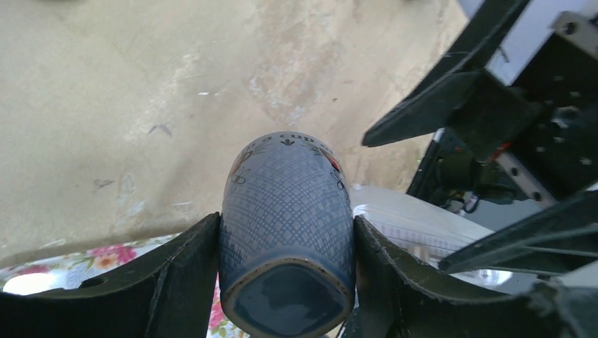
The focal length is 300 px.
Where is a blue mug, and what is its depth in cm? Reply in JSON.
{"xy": [287, 246], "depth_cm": 10.4}
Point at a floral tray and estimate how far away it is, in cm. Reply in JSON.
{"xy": [60, 271], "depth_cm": 25.1}
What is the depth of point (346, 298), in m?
0.110
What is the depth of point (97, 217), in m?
0.265
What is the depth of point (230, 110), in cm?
32.3
